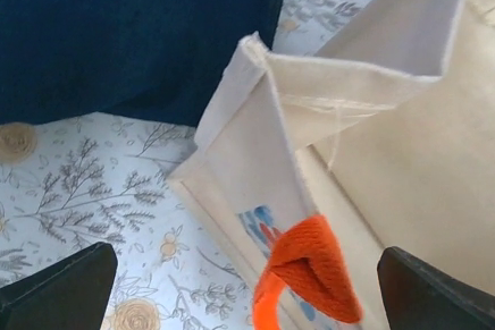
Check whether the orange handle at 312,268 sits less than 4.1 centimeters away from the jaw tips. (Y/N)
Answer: Y.
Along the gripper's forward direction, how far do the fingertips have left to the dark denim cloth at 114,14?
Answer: 20.8 centimeters.
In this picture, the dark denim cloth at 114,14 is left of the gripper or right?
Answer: Left.
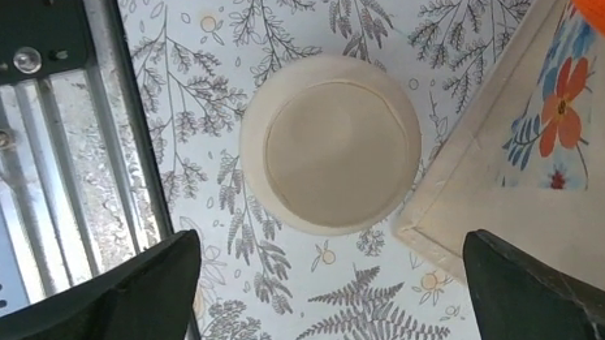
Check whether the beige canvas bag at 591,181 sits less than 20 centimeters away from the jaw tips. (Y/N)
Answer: Y.
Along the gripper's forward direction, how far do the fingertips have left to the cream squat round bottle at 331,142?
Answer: 2.9 centimeters.
